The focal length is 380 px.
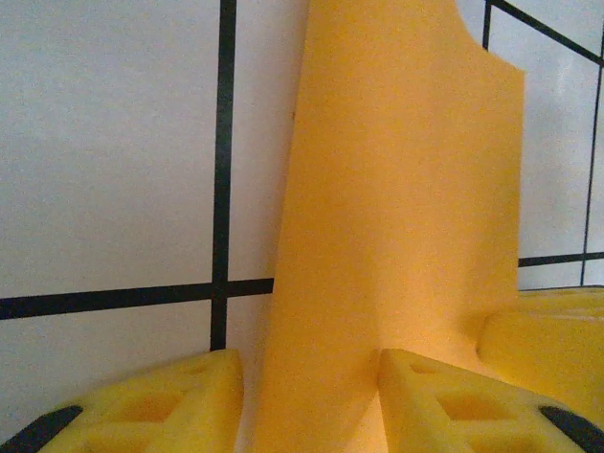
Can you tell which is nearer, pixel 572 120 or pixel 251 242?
pixel 251 242

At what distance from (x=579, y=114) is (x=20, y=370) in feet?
0.77

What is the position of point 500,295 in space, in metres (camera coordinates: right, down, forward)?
(0.070, 0.024, 0.132)

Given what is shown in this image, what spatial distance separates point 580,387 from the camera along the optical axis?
9.2 cm

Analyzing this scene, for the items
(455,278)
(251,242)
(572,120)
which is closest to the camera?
(251,242)

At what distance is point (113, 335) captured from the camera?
7.9 cm

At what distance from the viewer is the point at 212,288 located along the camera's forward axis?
0.09 m

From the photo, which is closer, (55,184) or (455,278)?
(55,184)

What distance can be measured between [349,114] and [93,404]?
0.08 m

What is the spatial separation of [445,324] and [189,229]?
0.266ft

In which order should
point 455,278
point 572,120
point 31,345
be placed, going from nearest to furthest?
point 31,345
point 455,278
point 572,120

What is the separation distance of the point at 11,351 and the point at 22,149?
0.04 meters

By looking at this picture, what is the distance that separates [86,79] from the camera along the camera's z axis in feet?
0.24

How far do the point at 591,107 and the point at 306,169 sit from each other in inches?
7.26

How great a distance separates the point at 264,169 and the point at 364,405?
65 millimetres

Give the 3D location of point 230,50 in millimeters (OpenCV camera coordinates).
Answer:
(-17, -41, 88)

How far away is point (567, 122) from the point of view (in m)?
0.18

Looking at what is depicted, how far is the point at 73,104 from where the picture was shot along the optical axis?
7.2 centimetres

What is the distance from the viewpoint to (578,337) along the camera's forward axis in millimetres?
94

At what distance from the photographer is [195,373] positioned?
0.08m

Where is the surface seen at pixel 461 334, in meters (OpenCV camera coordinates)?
(0.052, 0.035, 0.121)

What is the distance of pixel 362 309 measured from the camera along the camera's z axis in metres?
0.09

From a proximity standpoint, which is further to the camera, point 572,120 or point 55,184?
point 572,120
